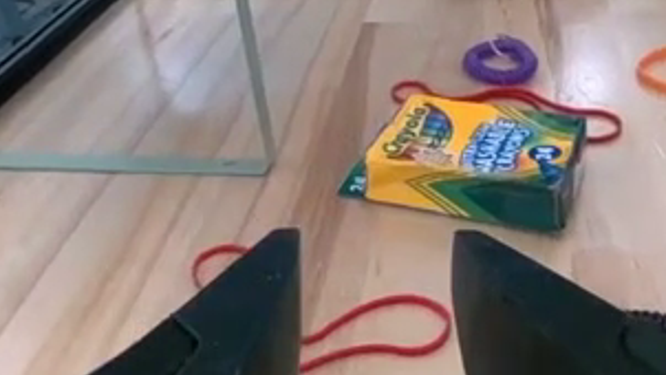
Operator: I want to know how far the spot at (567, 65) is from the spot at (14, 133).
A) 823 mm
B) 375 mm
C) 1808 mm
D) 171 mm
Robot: B
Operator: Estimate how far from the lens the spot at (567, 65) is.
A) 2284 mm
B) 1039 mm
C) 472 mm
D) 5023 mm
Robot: C
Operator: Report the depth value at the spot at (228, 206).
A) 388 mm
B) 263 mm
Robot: A
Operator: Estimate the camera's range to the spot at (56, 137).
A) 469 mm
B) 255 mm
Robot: A
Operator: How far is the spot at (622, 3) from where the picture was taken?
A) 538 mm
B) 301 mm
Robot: A
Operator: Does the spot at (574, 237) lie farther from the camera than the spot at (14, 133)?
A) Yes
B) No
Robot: B
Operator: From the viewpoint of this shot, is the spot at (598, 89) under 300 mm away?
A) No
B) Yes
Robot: A
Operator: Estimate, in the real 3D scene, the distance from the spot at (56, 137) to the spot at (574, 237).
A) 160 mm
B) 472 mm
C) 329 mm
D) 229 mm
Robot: C
